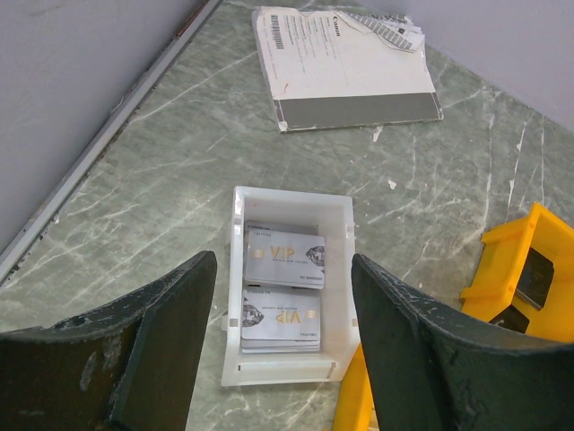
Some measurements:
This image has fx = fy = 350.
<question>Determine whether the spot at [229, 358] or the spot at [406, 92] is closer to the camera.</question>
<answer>the spot at [229, 358]</answer>
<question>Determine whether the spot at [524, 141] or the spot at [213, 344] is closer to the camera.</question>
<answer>the spot at [213, 344]</answer>
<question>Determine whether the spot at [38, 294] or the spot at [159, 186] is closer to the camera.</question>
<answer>the spot at [38, 294]</answer>
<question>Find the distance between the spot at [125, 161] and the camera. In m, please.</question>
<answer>approximately 0.390 m</answer>
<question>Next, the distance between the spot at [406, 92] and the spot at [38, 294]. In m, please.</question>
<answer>approximately 0.519 m</answer>
